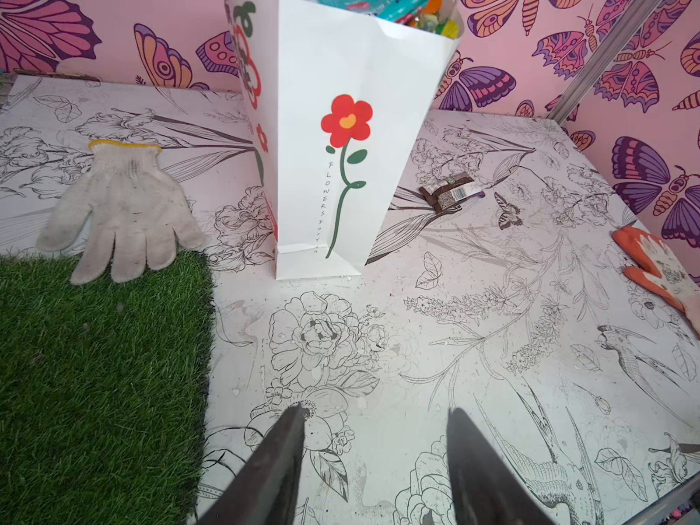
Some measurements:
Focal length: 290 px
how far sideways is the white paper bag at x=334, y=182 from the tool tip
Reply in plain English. Looks like 3.2 cm to the left.
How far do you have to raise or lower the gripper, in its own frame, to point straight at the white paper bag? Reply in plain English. Should be 2.5 cm up.
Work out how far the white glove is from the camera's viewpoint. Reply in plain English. The depth is 34.9 cm.
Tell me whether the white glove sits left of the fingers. yes
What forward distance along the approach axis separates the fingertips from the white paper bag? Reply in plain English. Looks like 20.2 cm.
